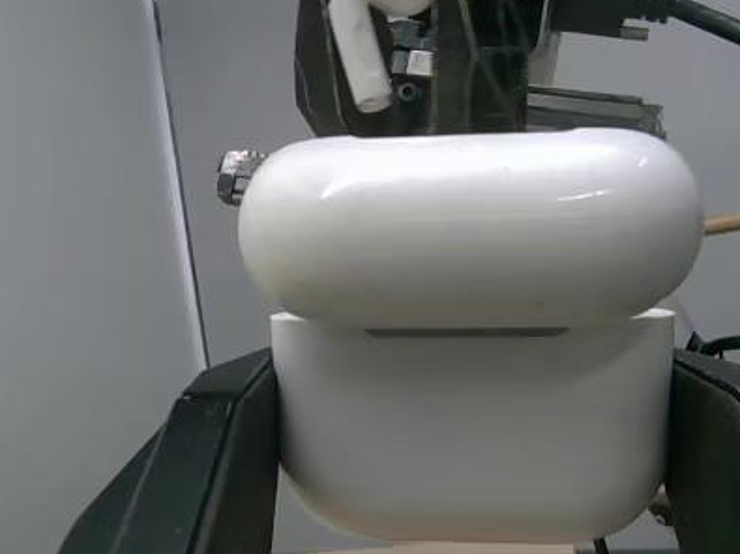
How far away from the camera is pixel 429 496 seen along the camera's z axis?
0.295ft

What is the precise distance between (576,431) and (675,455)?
0.014 metres

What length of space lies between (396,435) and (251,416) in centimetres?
1.8

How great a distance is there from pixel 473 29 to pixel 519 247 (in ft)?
0.225

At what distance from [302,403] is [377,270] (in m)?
0.024

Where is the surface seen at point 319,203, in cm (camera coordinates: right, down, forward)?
(-0.5, -0.7, 7.5)

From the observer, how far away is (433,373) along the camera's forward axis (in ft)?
0.291

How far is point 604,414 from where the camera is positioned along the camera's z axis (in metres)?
0.085

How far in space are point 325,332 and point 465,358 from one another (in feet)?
0.056

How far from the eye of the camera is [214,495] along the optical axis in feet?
0.220

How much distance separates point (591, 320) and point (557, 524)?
0.088 feet

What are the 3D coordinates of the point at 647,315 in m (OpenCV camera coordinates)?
(0.033, 0.005, 0.086)

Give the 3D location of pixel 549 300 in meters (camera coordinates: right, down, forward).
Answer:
(0.019, 0.003, 0.076)

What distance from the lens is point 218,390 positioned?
8.5cm

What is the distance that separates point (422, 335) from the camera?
8.8 cm

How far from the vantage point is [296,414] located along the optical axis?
9.2cm

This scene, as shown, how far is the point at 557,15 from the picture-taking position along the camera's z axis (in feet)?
0.693

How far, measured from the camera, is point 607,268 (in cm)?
7.4
